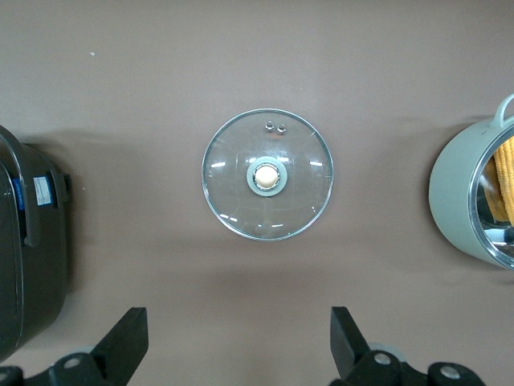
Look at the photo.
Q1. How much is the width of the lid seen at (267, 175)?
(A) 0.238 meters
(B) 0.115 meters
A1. (A)

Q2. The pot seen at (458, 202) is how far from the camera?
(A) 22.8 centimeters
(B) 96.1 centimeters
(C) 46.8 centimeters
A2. (C)

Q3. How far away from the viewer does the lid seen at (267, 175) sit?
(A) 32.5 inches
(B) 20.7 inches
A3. (B)

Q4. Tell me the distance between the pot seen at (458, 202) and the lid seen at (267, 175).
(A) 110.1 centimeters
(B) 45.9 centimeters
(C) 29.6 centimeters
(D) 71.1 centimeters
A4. (C)

